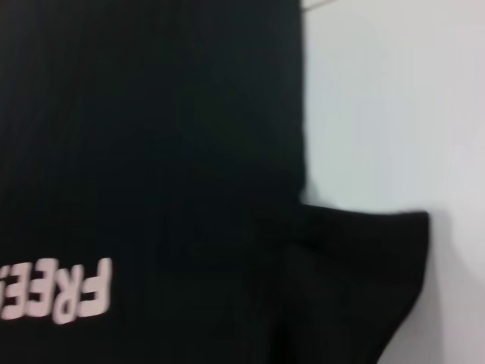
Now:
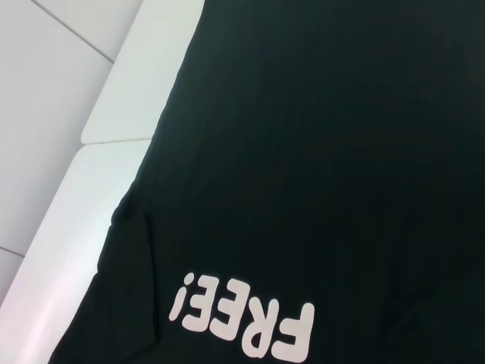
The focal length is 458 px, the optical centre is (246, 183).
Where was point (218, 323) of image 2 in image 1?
[32, 304]
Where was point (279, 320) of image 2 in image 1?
[81, 282]
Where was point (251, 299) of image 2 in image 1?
[58, 271]
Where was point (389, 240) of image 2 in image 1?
[161, 181]
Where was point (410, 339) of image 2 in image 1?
[181, 259]
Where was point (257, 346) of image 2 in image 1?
[65, 313]
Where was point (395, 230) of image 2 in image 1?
[165, 170]
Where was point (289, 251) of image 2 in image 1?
[85, 217]
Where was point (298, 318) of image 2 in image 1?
[96, 274]
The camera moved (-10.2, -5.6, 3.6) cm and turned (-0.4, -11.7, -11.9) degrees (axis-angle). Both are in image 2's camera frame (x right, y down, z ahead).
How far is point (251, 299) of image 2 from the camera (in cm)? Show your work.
In image 1: (58, 271)
Lens distortion: small
Corrected for the turn = (58, 271) rotated by (0.4, 11.7, 11.9) degrees = (147, 234)
Parallax in x = 147 - 251 = -104 px
Pixels from centre = 147 - 246 = -99 px
Depth = (focal length * move right - pixels from centre * move ahead) / parallax = (458 * (-10.2) - (-99) * 3.6) / (-104) = (-4671.6 - (-356.4)) / (-104) = -4315.2 / (-104) = 41.5 cm
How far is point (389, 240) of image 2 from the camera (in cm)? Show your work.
In image 1: (161, 181)
Lens distortion: small
Corrected for the turn = (161, 181) rotated by (0.4, 11.7, 11.9) degrees = (257, 170)
Parallax in x = 257 - 389 = -132 px
Pixels from centre = 257 - 246 = 11 px
Depth = (focal length * move right - pixels from centre * move ahead) / parallax = (458 * (-10.2) - 11 * 3.6) / (-132) = (-4671.6 - 39.6) / (-132) = -4711.2 / (-132) = 35.7 cm
